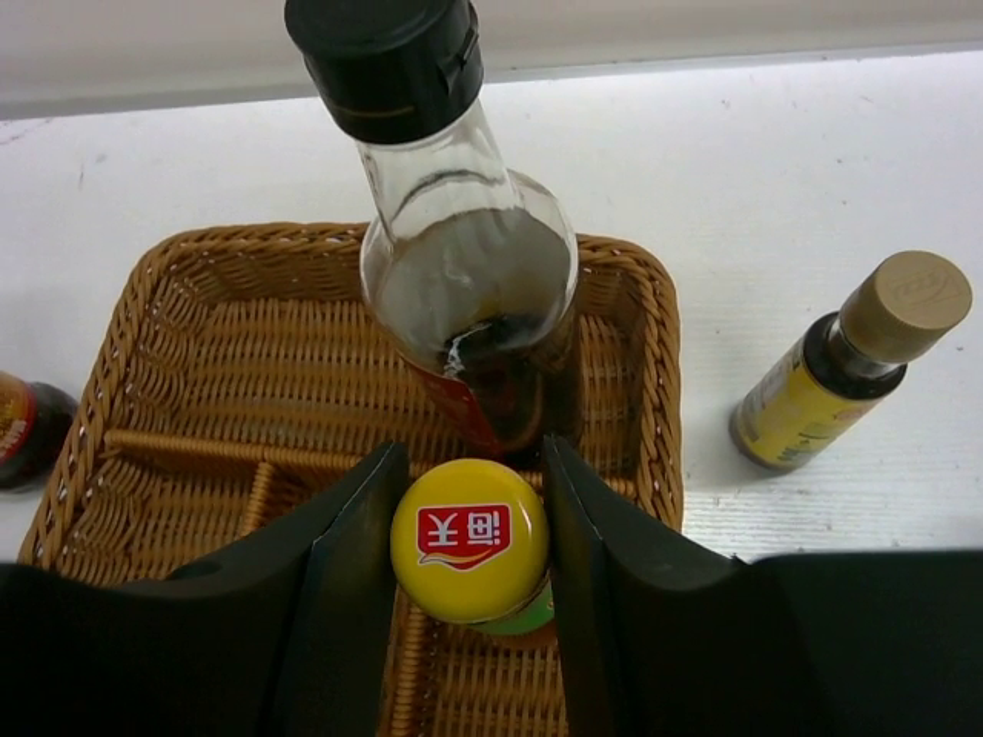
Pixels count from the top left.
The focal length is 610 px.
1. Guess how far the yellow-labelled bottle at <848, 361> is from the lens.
The depth is 8.4 in.
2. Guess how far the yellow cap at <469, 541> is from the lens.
The depth is 4.3 in.
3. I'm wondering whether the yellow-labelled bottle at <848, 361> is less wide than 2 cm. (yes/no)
No
